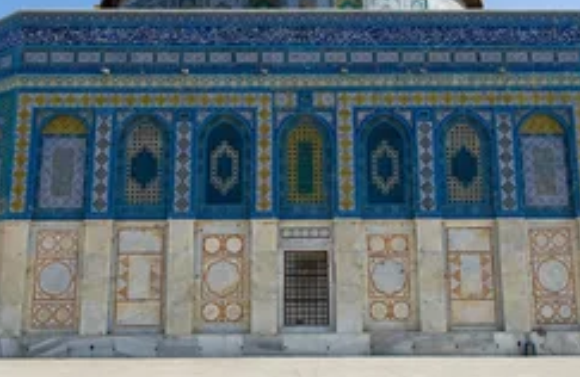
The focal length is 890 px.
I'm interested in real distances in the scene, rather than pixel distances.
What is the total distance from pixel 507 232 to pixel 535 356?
7.38 feet

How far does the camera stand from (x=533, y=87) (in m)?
17.3

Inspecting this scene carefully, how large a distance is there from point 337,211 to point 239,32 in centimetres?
400

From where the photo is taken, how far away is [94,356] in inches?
648

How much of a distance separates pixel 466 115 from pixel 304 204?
359cm

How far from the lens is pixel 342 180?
17.0m

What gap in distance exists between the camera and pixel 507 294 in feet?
54.7

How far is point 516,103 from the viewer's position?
1723 centimetres

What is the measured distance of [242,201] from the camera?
1711cm

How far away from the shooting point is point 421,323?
1662 cm

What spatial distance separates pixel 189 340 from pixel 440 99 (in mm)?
6510

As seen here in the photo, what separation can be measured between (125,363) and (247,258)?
10.0 feet

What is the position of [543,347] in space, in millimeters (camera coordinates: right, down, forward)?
(4557, 2819, 16478)

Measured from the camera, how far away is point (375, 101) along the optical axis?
17220 mm

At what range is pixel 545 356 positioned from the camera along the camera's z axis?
1615 centimetres

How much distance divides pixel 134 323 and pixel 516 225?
728 centimetres

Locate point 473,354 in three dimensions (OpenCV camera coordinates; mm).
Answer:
(3302, 2938, 16458)

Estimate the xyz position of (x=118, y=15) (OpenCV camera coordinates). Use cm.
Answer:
(-339, -341, 1734)
